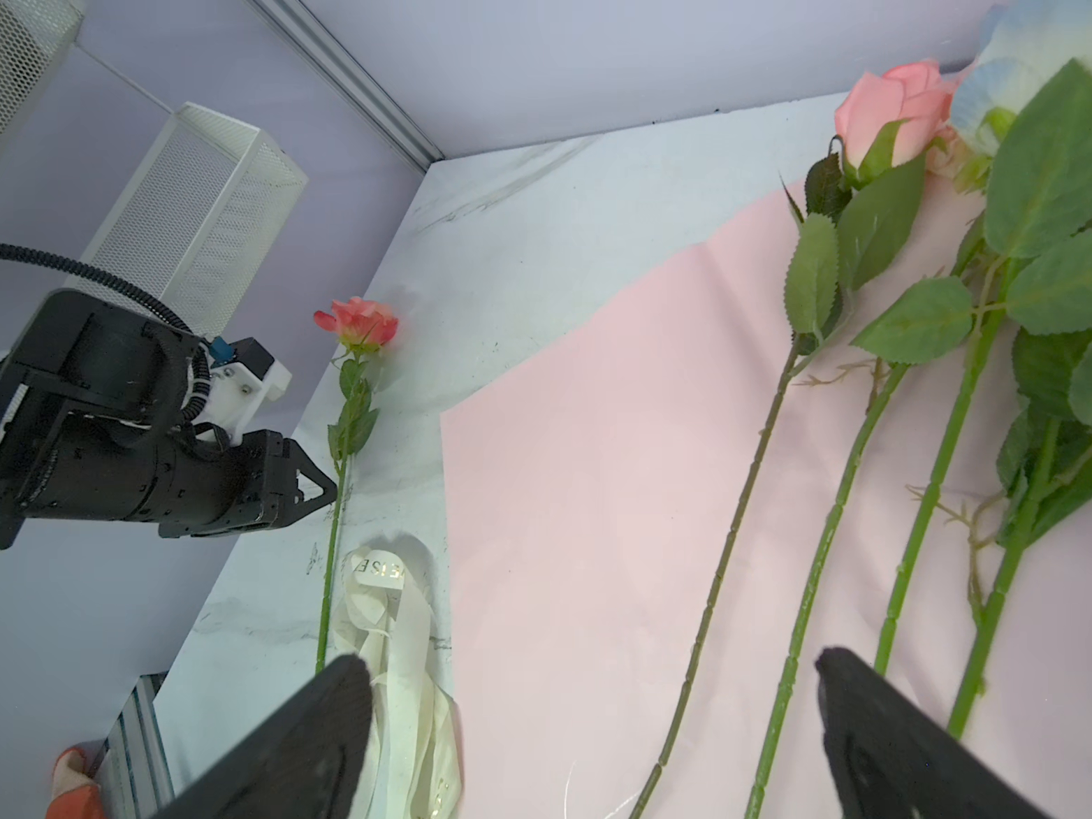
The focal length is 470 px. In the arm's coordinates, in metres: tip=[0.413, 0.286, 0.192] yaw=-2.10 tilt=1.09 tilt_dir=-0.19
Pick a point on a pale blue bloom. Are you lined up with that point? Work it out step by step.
Pale blue bloom: at (1056, 35)
Going straight down, the gripper lands at: (775, 683)
Offset right in the picture: about 0.155 m
Offset up in the picture: about 0.183 m
Picture right, in the arm's axes = (cos(yaw), sin(yaw)) = (cos(-2.10), sin(-2.10)) = (-0.505, -0.863)
Picture up, in the arm's axes = (-sin(yaw), cos(yaw)) = (0.863, -0.505)
Move = offset right * picture right + offset up * picture up = 0.155 * (-0.505, -0.863) + 0.183 * (0.863, -0.505) = (0.080, -0.226) m
Goal = tip + move = (0.413, 0.286) + (0.080, -0.226) = (0.493, 0.060) m
Length of the move = sqrt(0.080^2 + (-0.226)^2) = 0.240 m
Lined up (within 0.02 m)? 0.240 >= 0.02, so no
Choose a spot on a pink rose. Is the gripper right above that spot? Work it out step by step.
Pink rose: at (893, 102)
Going straight down, the gripper lands at: (775, 683)
Offset right in the picture: about 0.121 m
Offset up in the picture: about 0.247 m
Picture right, in the arm's axes = (cos(yaw), sin(yaw)) = (cos(-2.10), sin(-2.10)) = (-0.505, -0.863)
Picture up, in the arm's axes = (-sin(yaw), cos(yaw)) = (0.863, -0.505)
Move = offset right * picture right + offset up * picture up = 0.121 * (-0.505, -0.863) + 0.247 * (0.863, -0.505) = (0.152, -0.229) m
Goal = tip + move = (0.413, 0.286) + (0.152, -0.229) = (0.565, 0.057) m
Length of the move = sqrt(0.152^2 + (-0.229)^2) = 0.275 m
Lined up (within 0.02 m)? 0.275 >= 0.02, so no
